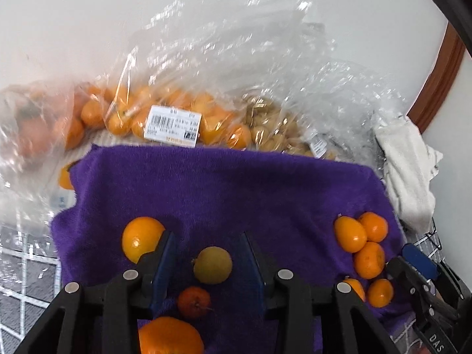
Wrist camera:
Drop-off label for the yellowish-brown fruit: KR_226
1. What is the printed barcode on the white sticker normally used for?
Scanning to identify a product
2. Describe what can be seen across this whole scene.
A purple cloth is spread out with several orange fruits and a smaller yellowish-brown round fruit resting on it. Behind it are clear plastic bags filled with more fruit, one with a white label, and a white cloth lies to the right. Dark gripper fingers reach in from the bottom of the view.
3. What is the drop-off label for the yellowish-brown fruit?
The drop-off label for the yellowish-brown fruit is KR_226.
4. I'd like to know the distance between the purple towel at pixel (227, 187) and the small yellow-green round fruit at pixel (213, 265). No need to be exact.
8 centimeters
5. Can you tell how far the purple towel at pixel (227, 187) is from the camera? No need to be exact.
18 centimeters
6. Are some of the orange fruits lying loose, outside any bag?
Yes, several are loose
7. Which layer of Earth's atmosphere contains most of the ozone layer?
The stratosphere
